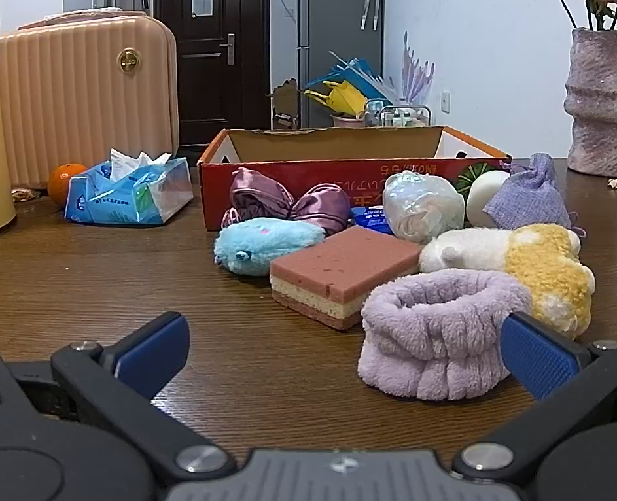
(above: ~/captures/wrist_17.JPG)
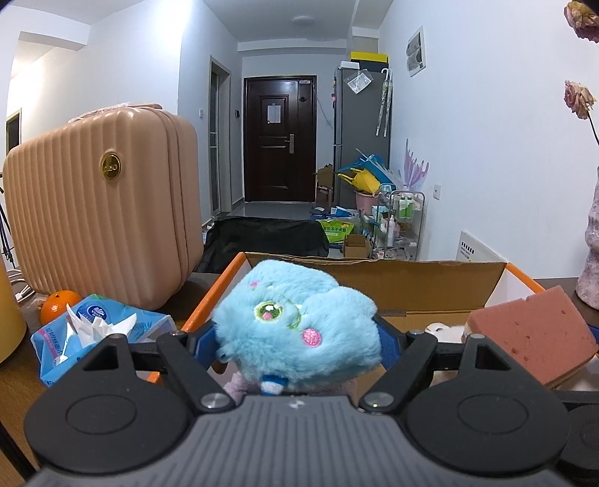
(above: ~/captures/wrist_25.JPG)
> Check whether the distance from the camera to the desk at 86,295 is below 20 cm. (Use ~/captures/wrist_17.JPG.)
No
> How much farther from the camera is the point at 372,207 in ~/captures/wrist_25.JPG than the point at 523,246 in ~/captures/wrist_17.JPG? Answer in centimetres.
195
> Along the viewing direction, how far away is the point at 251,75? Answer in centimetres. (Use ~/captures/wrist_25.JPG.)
376
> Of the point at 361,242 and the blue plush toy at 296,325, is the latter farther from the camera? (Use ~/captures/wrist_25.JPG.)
No
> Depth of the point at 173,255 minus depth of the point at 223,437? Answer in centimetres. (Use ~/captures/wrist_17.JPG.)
21
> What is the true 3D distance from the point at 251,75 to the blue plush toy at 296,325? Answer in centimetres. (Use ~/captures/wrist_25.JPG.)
464
